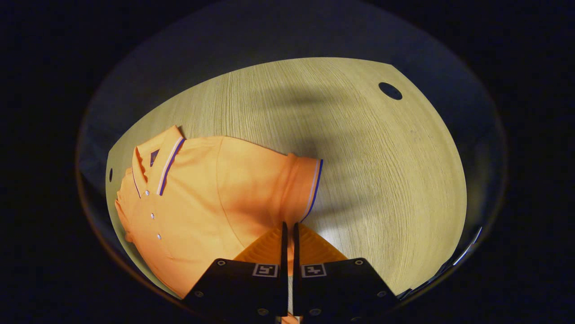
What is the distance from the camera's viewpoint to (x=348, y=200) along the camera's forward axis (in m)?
0.140

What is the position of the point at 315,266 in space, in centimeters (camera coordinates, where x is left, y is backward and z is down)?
(-1.5, -6.2, 6.4)

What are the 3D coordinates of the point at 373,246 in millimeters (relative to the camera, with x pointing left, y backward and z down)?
(-98, -120, 106)

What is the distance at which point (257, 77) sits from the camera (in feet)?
0.685

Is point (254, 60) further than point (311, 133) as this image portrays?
Yes

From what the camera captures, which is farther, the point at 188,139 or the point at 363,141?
the point at 188,139

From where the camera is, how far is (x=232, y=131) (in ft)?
0.578

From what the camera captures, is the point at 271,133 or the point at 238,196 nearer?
the point at 238,196

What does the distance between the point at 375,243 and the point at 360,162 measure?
11.2 cm

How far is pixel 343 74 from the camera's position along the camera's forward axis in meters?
0.199

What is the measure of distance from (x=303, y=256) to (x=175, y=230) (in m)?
0.171

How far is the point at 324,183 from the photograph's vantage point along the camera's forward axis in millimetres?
149

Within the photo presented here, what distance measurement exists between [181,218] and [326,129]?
22.3 cm

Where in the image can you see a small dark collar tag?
[153,156]

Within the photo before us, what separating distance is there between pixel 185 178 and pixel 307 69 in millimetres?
282

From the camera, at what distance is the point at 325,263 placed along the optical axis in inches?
2.49

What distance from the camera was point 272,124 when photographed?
0.570 ft

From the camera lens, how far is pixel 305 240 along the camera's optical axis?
0.102 metres
